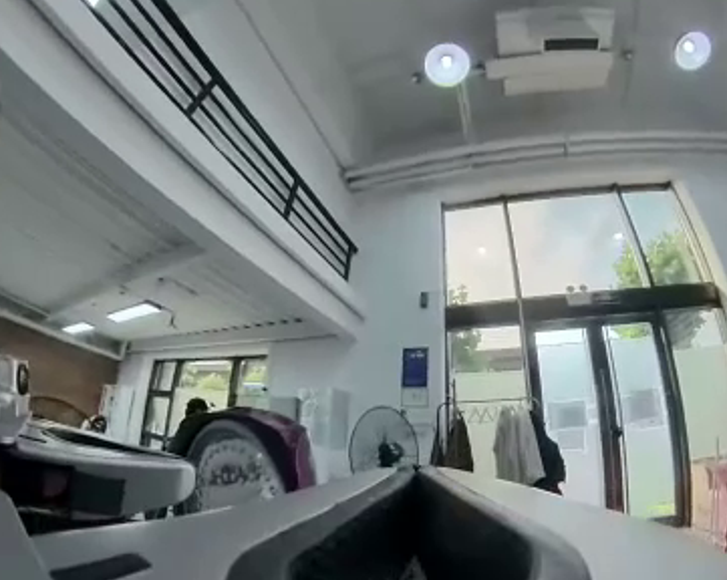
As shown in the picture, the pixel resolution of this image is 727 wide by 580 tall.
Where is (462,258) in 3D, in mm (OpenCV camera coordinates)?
(1281, -428, 3866)

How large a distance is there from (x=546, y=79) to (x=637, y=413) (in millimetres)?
4073

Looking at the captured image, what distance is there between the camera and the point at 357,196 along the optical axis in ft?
15.979

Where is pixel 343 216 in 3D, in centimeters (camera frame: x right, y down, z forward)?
(-29.9, -105.3, 440.5)

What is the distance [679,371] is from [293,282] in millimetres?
4122

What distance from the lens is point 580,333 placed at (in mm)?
2842

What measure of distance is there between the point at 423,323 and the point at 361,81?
11.756 feet

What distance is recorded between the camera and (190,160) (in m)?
1.792

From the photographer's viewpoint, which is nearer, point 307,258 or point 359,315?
point 307,258

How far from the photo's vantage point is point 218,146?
2.384 metres

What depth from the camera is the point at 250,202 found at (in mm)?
2213

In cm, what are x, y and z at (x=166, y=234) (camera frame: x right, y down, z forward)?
(-172.8, -50.3, 252.8)

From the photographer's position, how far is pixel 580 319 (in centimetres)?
287.9

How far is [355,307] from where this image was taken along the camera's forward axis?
3575 millimetres

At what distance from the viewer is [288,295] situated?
9.041ft

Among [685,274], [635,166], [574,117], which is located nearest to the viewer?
[685,274]

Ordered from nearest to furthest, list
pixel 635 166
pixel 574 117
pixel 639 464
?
pixel 639 464 → pixel 635 166 → pixel 574 117

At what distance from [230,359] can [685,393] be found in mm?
6248

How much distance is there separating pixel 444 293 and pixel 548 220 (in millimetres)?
1821

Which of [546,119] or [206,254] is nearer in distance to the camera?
[206,254]

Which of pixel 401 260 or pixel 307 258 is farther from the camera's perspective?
pixel 401 260

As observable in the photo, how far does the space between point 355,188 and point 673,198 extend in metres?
4.719

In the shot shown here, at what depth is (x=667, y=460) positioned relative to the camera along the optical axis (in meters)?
1.831
